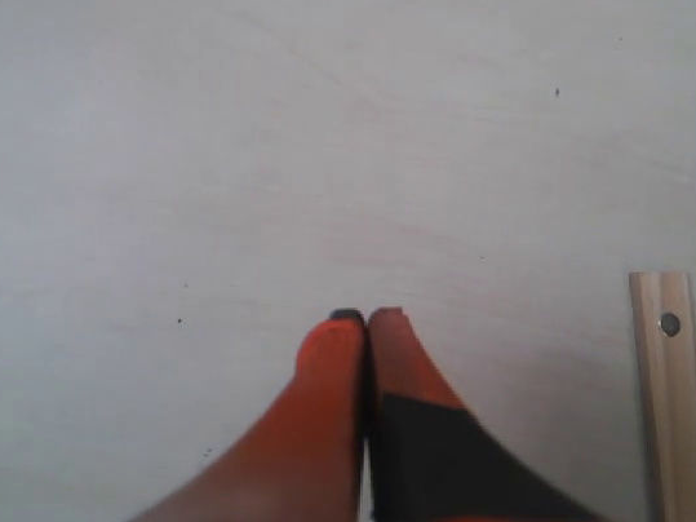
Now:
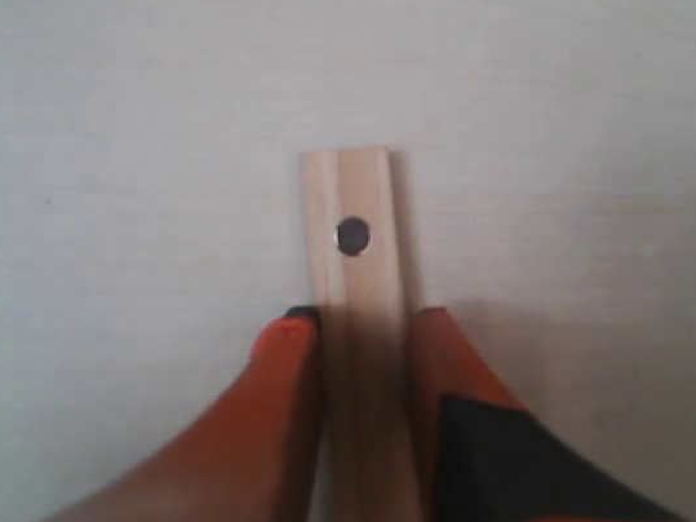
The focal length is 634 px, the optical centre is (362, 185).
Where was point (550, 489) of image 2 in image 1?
on the gripper
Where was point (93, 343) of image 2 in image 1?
[482, 360]
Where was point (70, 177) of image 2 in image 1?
[483, 264]
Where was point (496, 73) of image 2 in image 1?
out of view
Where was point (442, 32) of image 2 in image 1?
[692, 224]
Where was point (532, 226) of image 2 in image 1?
out of view
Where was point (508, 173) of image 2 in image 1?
out of view
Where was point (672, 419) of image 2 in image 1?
out of view
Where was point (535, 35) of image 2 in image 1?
out of view
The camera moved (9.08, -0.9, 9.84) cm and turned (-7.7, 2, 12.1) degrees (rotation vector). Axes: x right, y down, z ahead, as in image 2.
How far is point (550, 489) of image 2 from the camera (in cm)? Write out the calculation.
In image 1: it moves with the camera, so can't triangulate
Depth ≈ 6.5 cm
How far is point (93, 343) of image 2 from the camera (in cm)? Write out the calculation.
In image 1: (482, 360)
Lens distortion: small
With the camera's turn undone = (482, 360) rotated by (7.7, -2, -12.1) degrees = (481, 245)
Parallax in x = 481 − 93 = 388 px
Pixels from centre = 481 − 362 = 119 px
Depth = (focal length × move right − pixels from centre × move ahead) / parallax = (634 × 9.08 − 119 × 9.84) / 388 = (5756.72 − 1170.96) / 388 = 4585.76 / 388 = 11.8 cm
